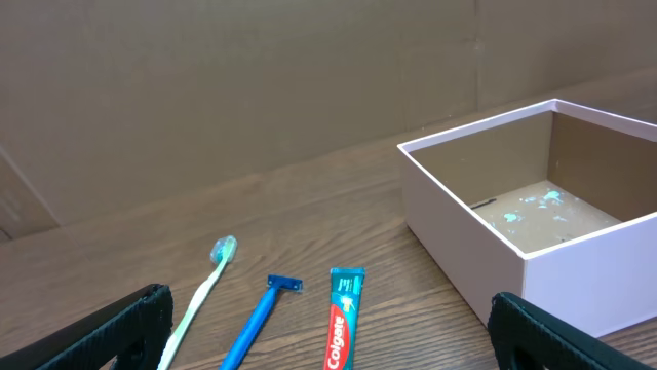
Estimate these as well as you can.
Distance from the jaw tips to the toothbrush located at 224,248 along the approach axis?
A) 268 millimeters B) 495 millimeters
A
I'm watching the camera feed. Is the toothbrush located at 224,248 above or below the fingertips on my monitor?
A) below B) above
B
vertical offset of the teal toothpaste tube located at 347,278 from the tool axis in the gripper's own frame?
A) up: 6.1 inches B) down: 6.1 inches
B
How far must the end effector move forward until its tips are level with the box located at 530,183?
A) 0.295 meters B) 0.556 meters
A
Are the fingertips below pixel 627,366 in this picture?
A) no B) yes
A
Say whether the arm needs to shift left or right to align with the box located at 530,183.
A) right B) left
A
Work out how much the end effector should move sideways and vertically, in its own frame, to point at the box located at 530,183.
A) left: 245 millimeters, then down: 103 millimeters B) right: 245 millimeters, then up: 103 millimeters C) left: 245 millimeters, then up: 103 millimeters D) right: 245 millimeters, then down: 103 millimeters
D
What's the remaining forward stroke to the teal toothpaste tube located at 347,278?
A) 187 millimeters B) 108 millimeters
A
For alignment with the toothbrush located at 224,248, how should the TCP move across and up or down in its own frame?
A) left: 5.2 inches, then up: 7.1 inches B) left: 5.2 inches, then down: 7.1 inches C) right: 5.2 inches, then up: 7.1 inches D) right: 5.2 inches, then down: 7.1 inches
B
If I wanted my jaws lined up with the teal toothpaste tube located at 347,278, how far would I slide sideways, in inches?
Right: 0.7 inches.
